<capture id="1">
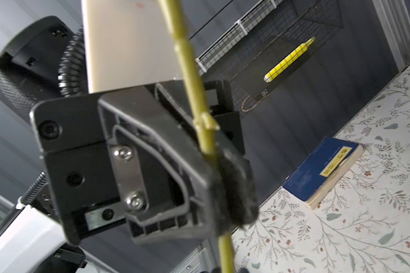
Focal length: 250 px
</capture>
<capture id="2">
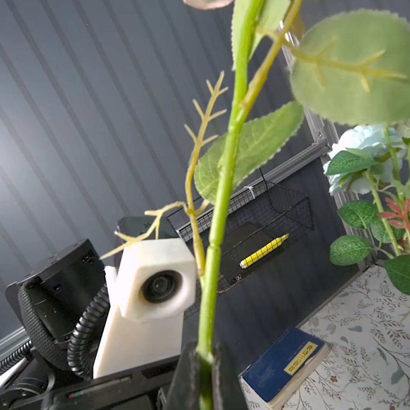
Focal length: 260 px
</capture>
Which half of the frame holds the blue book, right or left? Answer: Right.
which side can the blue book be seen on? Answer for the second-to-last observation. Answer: Right.
